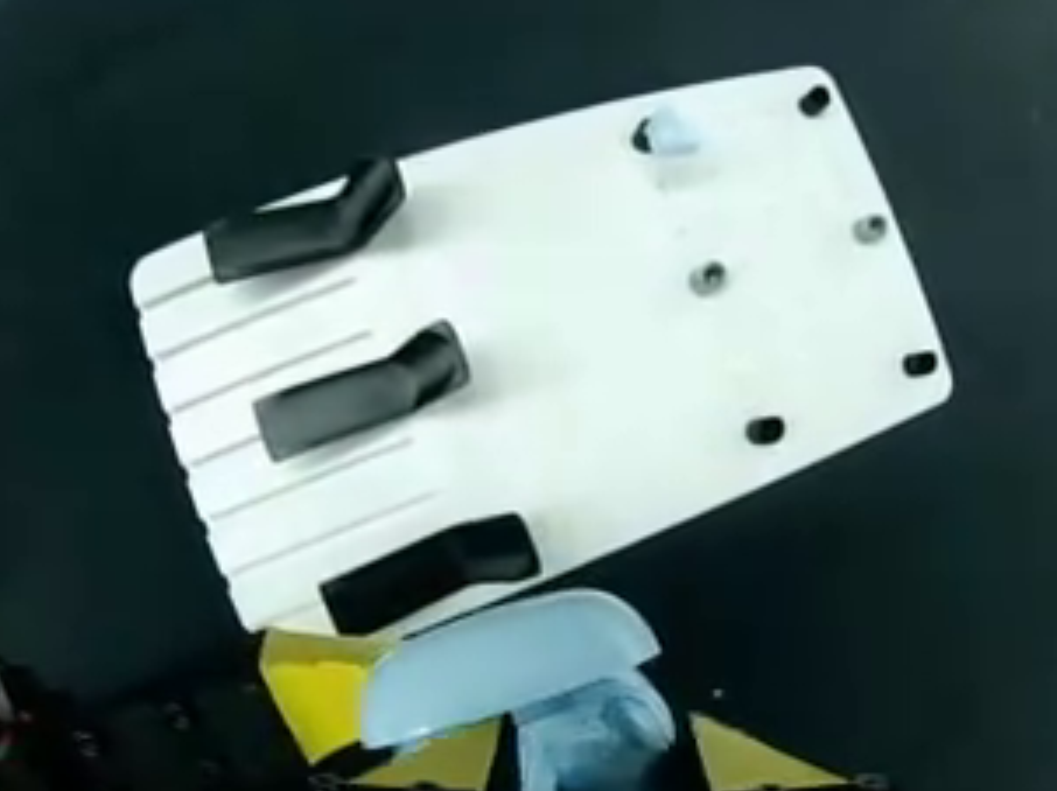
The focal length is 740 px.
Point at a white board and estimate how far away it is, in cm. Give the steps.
Pixel: (551, 236)
Endpoints: (467, 141), (613, 550)
Apparent size = sqrt((613 - 467)^2 + (550 - 141)^2) = 434 px
Physical size: about 15.9 cm
Distance = focal length * physical size / apparent size = 740 * 15.9 / 434 = 27.1 cm
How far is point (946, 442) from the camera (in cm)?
30.5
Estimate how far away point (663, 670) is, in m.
0.27
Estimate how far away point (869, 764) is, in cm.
29.4
